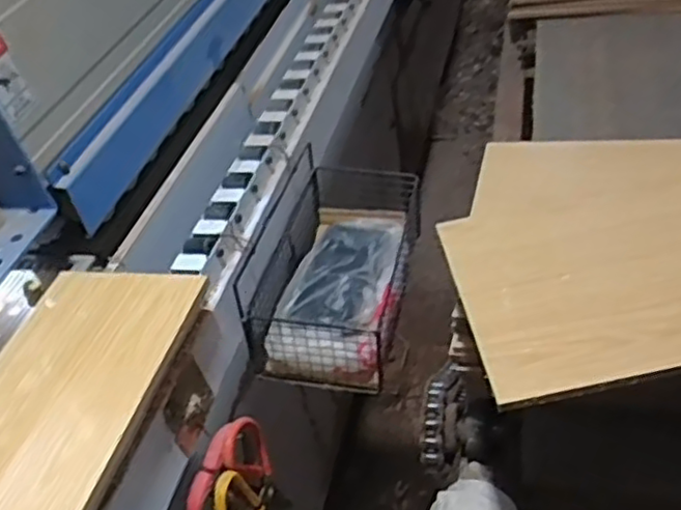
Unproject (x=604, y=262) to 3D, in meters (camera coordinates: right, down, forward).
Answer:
(0.236, 0.007, 0.607)

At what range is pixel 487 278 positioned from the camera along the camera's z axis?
1.985 feet

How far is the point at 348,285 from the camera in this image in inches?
29.41

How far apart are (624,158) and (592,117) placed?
1.722 feet

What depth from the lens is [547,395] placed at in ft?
1.626

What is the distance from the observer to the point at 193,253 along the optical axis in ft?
2.109

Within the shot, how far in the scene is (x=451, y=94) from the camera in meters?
2.745

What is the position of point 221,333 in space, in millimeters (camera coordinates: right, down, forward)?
(-107, 71, 637)

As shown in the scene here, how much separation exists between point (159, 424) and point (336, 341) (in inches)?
7.50

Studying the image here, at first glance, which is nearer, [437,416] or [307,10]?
[437,416]

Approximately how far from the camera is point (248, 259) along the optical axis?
0.685m

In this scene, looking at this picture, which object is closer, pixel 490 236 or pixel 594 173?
pixel 490 236

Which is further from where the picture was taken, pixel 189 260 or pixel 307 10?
pixel 307 10

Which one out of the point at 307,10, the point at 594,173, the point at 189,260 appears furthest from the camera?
the point at 307,10

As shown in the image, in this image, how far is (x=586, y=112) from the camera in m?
1.243

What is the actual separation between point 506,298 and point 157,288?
0.952 ft

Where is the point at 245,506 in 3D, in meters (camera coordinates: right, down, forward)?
(-0.090, 0.238, 0.656)

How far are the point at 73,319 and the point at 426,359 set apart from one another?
1.307 metres

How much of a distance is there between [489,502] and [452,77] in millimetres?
2332

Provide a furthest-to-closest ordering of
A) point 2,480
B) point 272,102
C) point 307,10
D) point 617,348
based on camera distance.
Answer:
point 307,10, point 272,102, point 617,348, point 2,480

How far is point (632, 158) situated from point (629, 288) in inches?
9.04

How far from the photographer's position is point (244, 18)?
976 mm

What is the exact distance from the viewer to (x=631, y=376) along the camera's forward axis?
495mm
